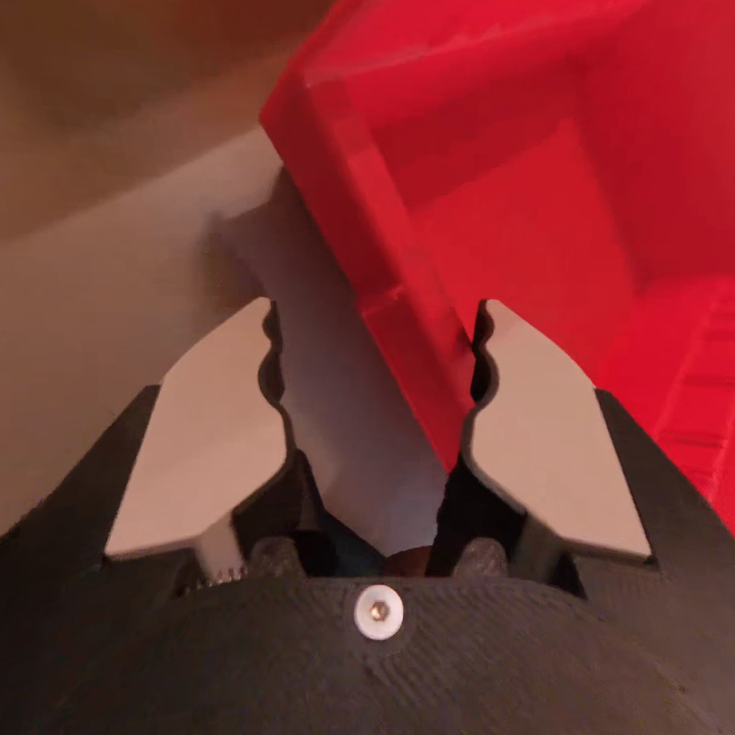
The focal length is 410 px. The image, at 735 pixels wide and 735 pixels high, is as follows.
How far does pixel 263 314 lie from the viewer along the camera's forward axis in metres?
0.115

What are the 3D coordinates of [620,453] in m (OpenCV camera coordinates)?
(0.047, 0.015, 0.076)

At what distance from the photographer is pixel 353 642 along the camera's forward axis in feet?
0.167

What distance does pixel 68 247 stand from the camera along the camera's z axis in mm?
112

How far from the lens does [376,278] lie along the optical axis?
0.397ft

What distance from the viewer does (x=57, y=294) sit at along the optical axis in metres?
0.111

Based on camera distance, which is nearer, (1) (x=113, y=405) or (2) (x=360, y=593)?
(2) (x=360, y=593)

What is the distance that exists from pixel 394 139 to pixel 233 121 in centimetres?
7.0

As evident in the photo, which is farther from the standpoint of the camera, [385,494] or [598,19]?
[598,19]

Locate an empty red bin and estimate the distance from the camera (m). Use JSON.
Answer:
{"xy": [552, 135], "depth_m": 0.250}

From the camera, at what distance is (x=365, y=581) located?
56 mm

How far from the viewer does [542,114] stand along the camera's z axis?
0.798 feet

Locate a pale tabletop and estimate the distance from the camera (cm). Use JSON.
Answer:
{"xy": [47, 167], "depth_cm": 10.9}

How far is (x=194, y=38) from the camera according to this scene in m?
0.130

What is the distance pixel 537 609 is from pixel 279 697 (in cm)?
3.1

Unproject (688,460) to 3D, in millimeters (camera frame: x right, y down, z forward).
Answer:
(140, 39, 180)

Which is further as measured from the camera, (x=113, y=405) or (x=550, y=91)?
(x=550, y=91)

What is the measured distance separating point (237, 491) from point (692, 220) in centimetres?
34.3

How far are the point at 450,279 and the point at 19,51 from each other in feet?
0.541
